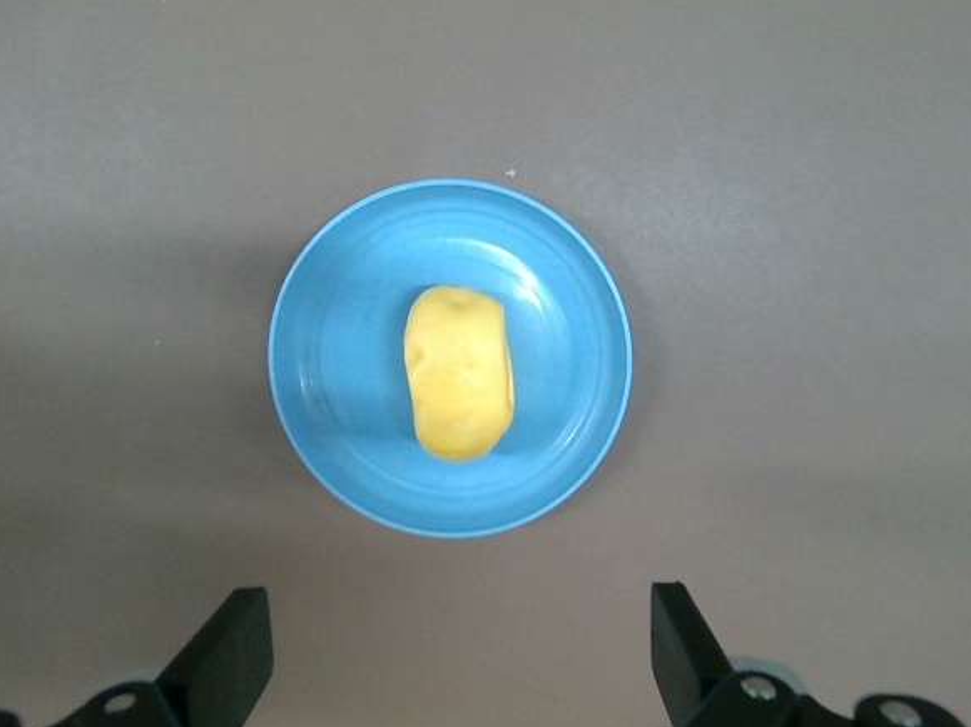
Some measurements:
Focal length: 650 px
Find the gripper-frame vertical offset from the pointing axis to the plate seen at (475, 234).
up 0.11 metres
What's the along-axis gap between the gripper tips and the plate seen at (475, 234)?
0.20 metres
